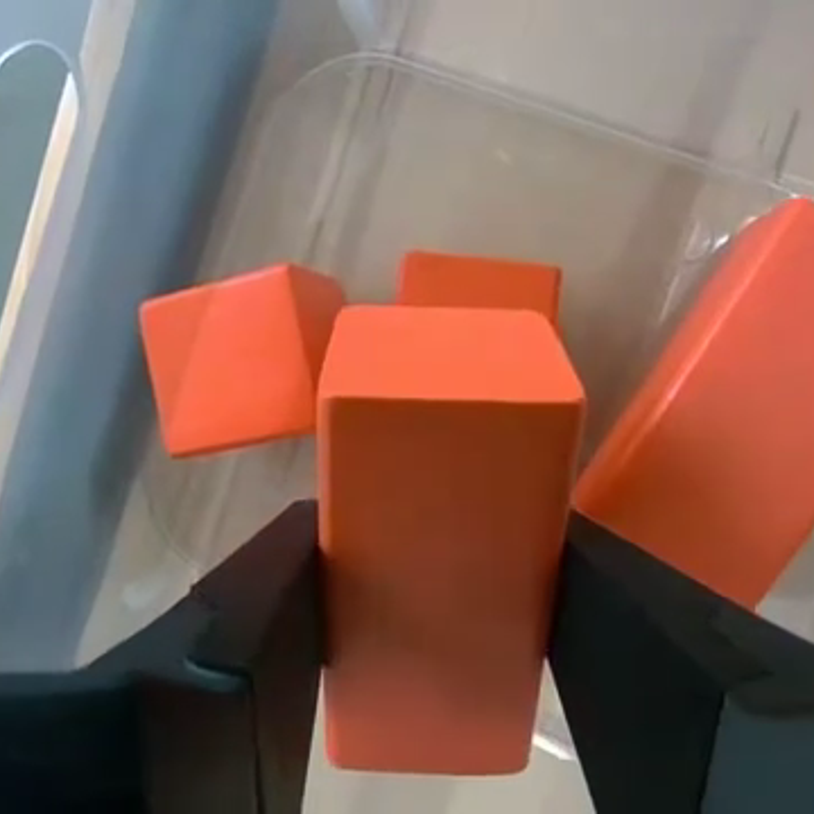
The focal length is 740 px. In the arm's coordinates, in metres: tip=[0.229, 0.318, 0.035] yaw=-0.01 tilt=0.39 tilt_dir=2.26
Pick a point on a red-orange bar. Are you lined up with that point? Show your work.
Red-orange bar: pixel (446, 509)
Where the gripper would land: (450, 541)
Gap right in the image: about 0.004 m
Gap up in the image: about 0.009 m
Image right, in the arm's axes = (cos(yaw), sin(yaw)) = (cos(-0.01), sin(-0.01)) = (1.000, -0.010)
Image up, in the arm's axes = (-sin(yaw), cos(yaw)) = (0.010, 1.000)
Move = gap right * image right + gap up * image up = 0.004 * (1.000, -0.010) + 0.009 * (0.010, 1.000) = (0.004, 0.009) m
New position = tip + move = (0.229, 0.318) + (0.004, 0.009) = (0.233, 0.327) m
Distance to move = sqrt(0.004^2 + 0.009^2) = 0.010 m
Lined up (within 0.02 m)? 0.010 < 0.02, so yes
